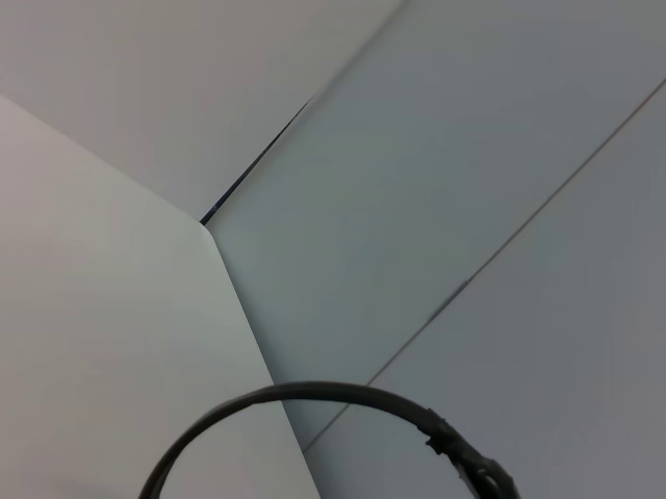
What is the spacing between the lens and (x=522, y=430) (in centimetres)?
41.7

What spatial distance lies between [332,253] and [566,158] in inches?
9.72

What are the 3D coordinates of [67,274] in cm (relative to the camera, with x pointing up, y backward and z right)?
(-1.8, -47.6, -20.4)

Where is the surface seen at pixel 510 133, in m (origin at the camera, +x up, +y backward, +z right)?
(0.103, -0.552, 0.149)

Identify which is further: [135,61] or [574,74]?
[135,61]

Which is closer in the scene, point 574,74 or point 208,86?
point 574,74

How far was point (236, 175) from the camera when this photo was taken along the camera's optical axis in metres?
0.81

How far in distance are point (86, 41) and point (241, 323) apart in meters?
0.33

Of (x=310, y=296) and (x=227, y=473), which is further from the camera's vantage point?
(x=310, y=296)

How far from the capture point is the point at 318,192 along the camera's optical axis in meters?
0.70

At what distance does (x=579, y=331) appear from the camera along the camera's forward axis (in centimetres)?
42.4

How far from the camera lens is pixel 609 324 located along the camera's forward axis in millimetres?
411

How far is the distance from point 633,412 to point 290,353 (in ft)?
1.07

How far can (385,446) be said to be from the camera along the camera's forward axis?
0.49 meters

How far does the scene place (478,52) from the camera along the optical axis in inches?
24.80

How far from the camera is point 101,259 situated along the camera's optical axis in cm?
53.8

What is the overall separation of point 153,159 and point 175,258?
158 millimetres
